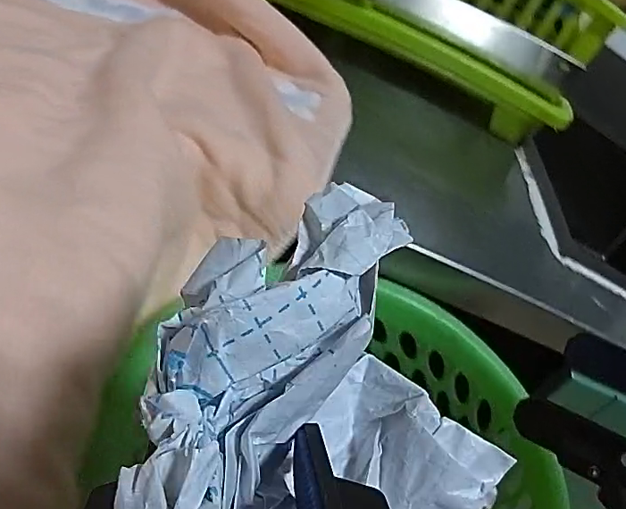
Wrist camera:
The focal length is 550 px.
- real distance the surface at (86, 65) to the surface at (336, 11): 21.9 centimetres.
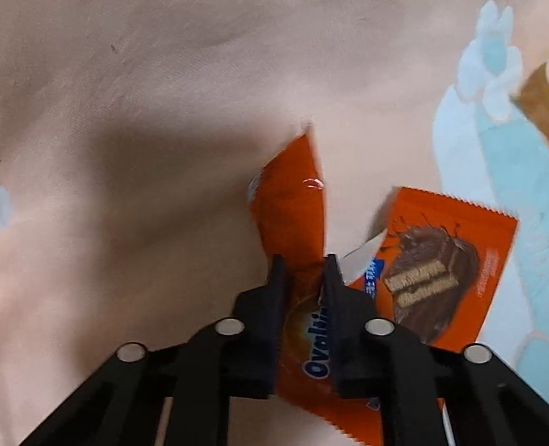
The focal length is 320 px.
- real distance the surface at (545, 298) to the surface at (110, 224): 22.3 centimetres.
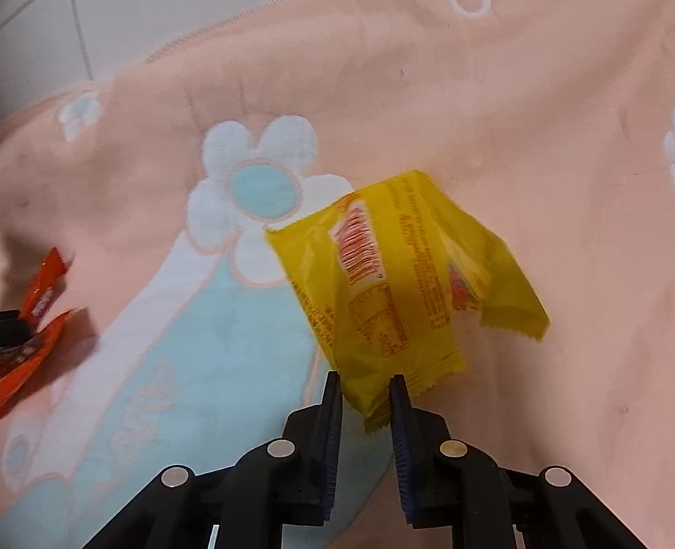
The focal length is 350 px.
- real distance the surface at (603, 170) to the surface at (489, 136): 5.9 centimetres.
